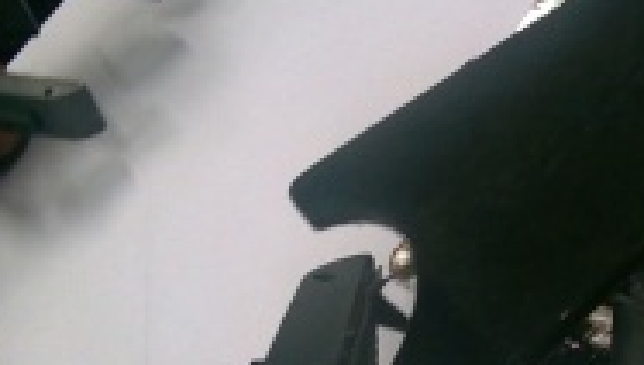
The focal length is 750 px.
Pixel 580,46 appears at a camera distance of 140 mm.
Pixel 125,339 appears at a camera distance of 224 mm.
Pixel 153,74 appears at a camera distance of 329 mm.
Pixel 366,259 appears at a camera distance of 100 mm.
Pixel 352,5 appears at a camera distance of 251 mm.
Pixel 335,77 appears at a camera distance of 231 mm.
